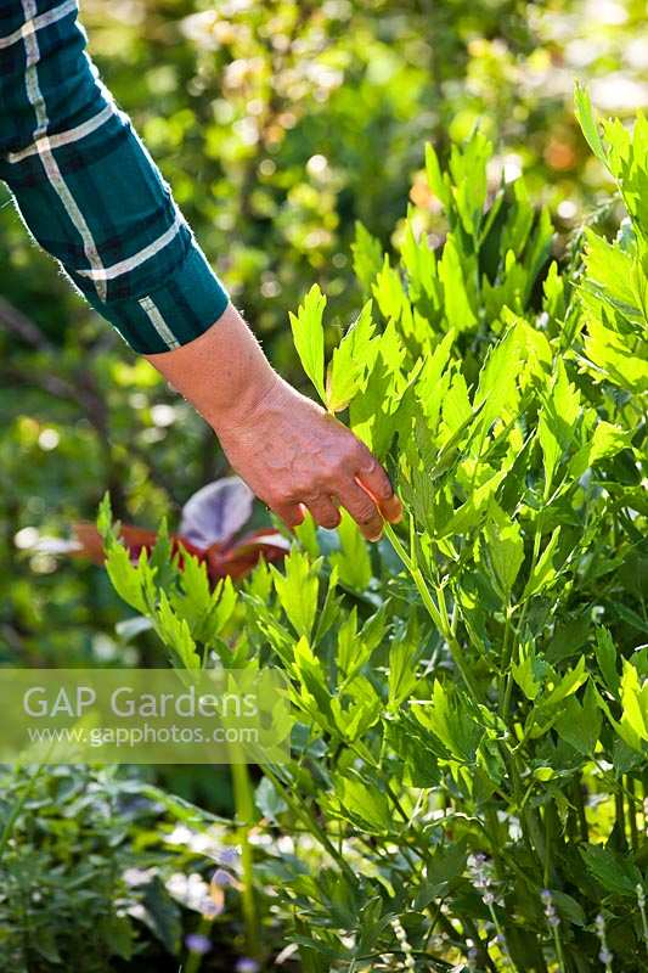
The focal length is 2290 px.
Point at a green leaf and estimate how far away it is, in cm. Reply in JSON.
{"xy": [557, 423], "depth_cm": 180.9}
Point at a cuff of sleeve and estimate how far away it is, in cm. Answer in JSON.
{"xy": [170, 308], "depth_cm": 195.5}
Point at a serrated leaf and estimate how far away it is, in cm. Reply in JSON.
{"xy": [311, 337], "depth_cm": 183.3}
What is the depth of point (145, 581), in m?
2.019
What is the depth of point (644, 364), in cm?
187.8
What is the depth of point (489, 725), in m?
1.819
